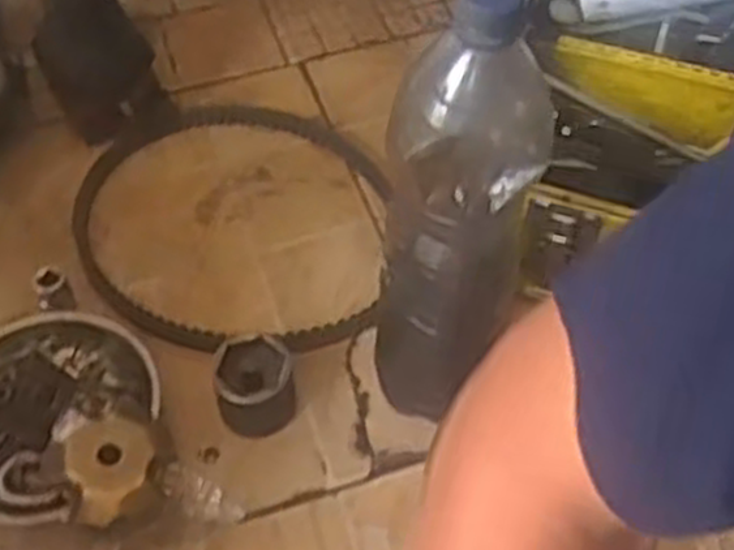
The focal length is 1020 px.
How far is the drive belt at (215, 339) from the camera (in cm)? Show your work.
Endpoints: (73, 202), (388, 200)
Physical span ~ 24.9 cm
Span in pixels = sqrt((388 - 73)**2 + (202 - 200)**2) = 315 px
Depth = focal length * physical span / span in pixels = 1020 * 24.9 / 315 = 80.6 cm
